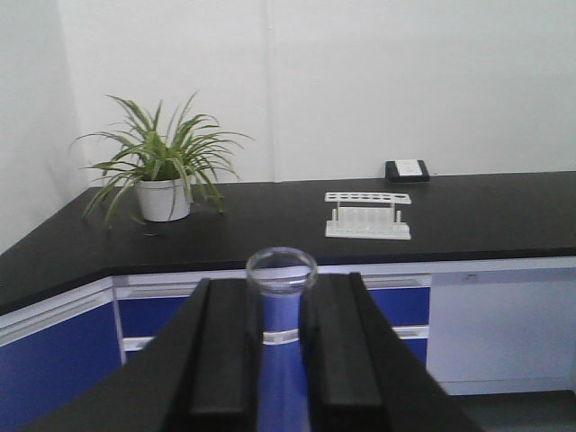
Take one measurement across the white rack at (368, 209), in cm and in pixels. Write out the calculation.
Real span ≈ 12.0 cm
Endpoints: (368, 193), (368, 238)
Span in pixels = 238 - 193 = 45 px
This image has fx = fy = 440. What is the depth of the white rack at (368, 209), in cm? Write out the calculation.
Depth = focal length × real span / span in pixels = 440 × 12.0 / 45 = 117.3 cm
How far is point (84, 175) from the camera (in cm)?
166.0
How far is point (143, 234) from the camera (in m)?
1.205
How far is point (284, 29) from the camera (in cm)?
157.9
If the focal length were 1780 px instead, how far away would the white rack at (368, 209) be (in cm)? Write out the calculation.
Depth = focal length × real span / span in pixels = 1780 × 12.0 / 45 = 474.7 cm
